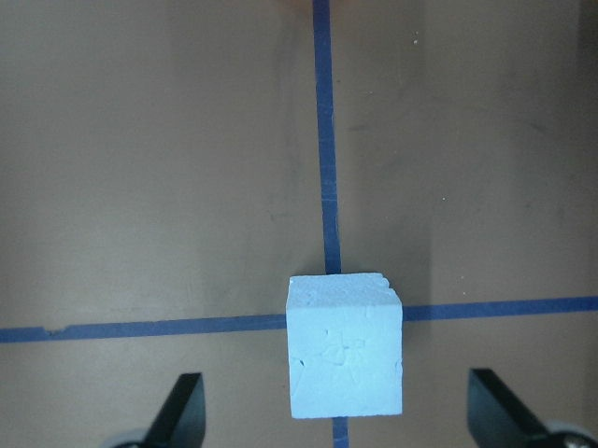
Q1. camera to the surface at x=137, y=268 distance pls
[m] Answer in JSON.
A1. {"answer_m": 0.277}

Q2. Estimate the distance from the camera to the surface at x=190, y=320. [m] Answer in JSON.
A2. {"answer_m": 0.281}

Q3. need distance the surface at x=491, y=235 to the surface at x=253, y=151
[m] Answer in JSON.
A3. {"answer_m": 0.157}

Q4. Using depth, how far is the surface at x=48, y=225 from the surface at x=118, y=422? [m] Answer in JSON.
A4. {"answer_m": 0.138}

